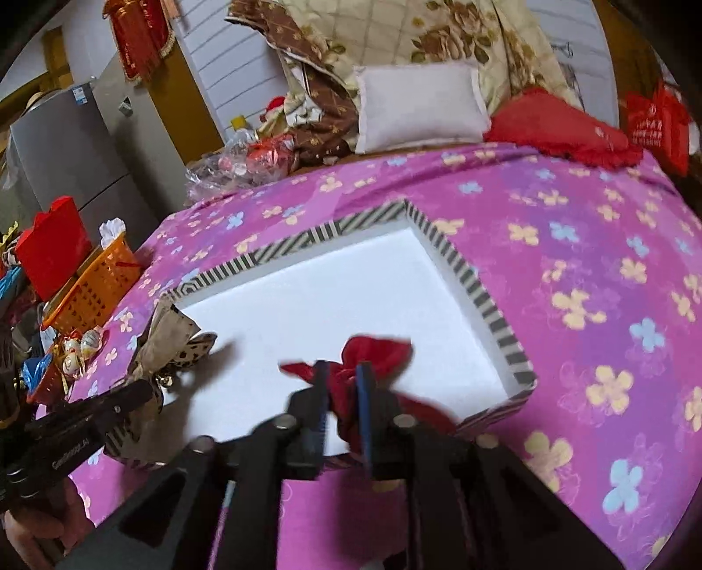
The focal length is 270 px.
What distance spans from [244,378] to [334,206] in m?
0.258

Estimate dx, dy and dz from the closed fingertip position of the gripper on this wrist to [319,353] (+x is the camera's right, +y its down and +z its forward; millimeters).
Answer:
(-16, 5, 74)

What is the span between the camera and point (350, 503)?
0.390ft

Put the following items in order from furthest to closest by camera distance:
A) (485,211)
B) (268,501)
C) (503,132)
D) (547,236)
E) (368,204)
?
1. (503,132)
2. (368,204)
3. (485,211)
4. (547,236)
5. (268,501)

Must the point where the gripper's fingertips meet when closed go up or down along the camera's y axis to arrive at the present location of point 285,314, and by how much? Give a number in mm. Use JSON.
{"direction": "up", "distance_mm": 23}

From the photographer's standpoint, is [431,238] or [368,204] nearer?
[431,238]

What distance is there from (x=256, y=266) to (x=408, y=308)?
0.180 meters

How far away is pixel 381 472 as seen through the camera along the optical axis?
0.202ft

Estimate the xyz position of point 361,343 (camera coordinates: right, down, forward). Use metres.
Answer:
(0.014, 0.028, 0.166)

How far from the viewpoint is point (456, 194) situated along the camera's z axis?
0.317 meters

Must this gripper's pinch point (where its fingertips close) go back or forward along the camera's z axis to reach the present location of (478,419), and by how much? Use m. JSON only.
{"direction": "back", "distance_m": 0.025}

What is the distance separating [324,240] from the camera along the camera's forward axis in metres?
0.287

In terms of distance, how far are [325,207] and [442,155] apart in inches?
8.99

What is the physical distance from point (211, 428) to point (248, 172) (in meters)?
0.830

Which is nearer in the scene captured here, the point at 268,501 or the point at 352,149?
the point at 268,501

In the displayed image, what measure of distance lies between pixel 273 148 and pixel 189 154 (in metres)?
0.730

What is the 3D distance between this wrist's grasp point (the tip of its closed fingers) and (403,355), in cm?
6.1

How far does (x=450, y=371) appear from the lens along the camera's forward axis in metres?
0.158

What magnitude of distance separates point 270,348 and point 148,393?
0.372 feet

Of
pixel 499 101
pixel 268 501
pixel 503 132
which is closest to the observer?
pixel 268 501

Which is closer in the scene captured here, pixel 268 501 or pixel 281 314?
pixel 268 501

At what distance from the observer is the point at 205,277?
11.79 inches

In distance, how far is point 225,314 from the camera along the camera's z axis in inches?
11.04

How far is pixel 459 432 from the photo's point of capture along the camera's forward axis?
110mm

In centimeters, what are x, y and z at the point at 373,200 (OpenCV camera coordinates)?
(4.8, -13.8, 35.3)

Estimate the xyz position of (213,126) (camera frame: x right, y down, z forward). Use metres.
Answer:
(-0.594, -0.827, 0.979)

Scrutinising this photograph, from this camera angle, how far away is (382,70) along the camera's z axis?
64.1 centimetres
